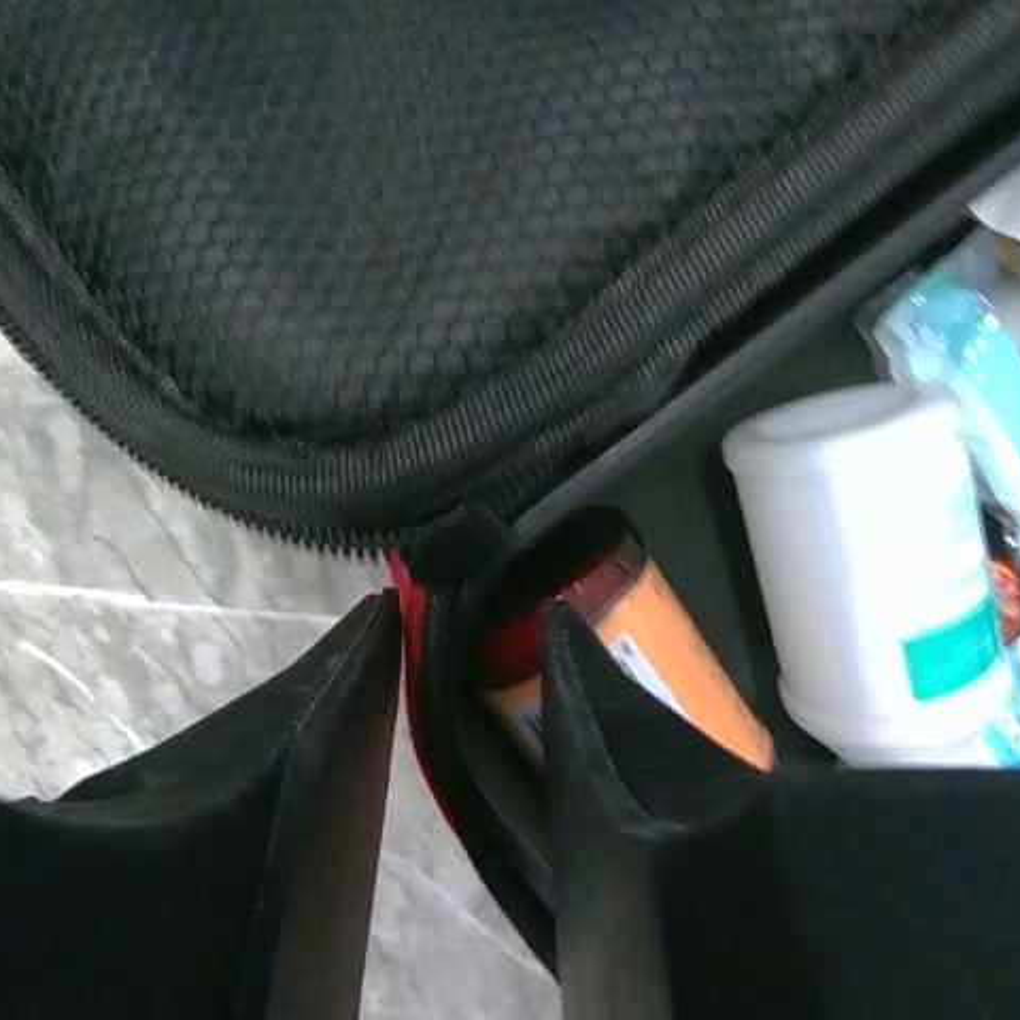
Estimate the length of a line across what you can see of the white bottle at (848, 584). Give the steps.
Actual size ≈ 4.3 cm
Edges: (764, 602), (989, 556)
Apparent size = √((989 - 764)² + (602 - 556)²) = 230 px
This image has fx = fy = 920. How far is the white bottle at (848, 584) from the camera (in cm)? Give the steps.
Distance = focal length × actual size / apparent size = 920 × 4.3 / 230 = 17.2 cm
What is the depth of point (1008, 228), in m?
0.176
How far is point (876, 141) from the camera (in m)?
0.109
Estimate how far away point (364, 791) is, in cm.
11.0
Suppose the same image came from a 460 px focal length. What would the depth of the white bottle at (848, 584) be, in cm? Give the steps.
Distance = focal length × actual size / apparent size = 460 × 4.3 / 230 = 8.6 cm
